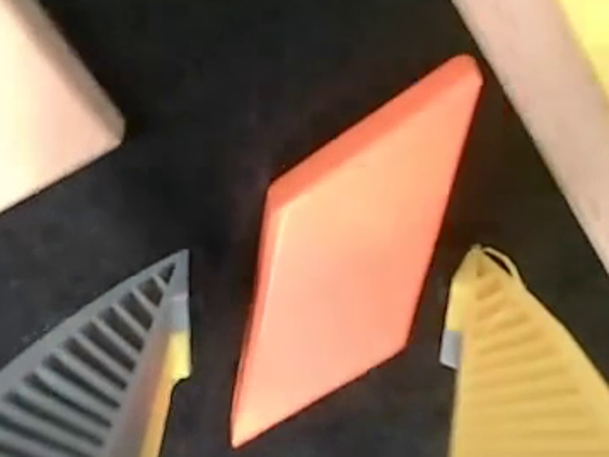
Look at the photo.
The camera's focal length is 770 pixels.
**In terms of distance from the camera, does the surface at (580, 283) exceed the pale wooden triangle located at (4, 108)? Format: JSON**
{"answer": true}

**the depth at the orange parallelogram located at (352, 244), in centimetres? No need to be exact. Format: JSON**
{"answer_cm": 11}

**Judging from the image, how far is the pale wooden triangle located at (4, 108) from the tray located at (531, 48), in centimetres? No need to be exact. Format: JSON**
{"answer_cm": 7}

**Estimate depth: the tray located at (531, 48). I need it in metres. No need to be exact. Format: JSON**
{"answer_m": 0.10}

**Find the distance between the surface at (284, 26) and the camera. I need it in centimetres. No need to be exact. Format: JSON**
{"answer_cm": 10}

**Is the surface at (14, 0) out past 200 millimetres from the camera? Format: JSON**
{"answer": false}

